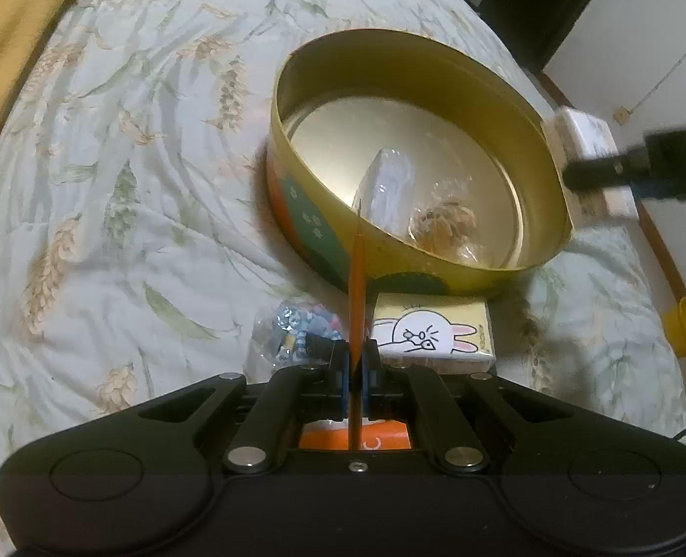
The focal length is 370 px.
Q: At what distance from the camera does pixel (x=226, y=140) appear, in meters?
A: 0.289m
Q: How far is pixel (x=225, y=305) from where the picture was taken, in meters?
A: 0.236m
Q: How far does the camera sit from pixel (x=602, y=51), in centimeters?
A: 144.3cm
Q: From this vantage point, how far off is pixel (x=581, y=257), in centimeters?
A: 35.7cm
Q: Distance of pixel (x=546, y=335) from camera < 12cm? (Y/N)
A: N
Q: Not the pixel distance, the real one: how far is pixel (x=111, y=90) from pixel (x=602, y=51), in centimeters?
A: 238.4cm
